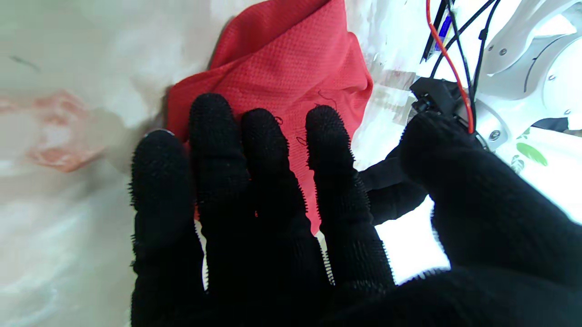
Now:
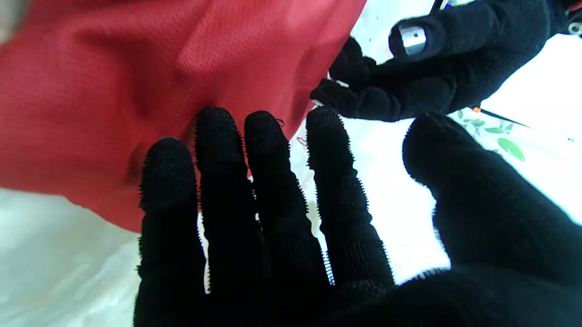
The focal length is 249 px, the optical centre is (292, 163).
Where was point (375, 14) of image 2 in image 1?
[385, 39]
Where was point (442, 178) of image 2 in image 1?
on the gripper
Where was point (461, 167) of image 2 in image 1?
on the gripper
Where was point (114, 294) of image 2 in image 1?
out of view
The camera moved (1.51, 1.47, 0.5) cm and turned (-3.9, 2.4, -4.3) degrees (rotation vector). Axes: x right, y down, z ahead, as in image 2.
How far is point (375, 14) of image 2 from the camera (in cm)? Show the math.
In image 1: (385, 39)
Lens distortion: small
Corrected for the turn = (385, 39) rotated by (3.9, -2.4, 4.3) degrees = (386, 26)
Parallax in y = 26 − 14 = 12 px
Pixels from centre = 26 − 163 = -137 px
Depth = (focal length × move down − pixels from centre × move ahead) ÷ parallax = (249 × 1.47 − (-137) × 0.5) ÷ 12 = (366.03 − (-68.5)) ÷ 12 = 434.53 ÷ 12 = 36.2 cm
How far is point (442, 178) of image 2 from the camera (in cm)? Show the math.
In image 1: it moves with the camera, so can't triangulate
Depth ≈ 6.8 cm
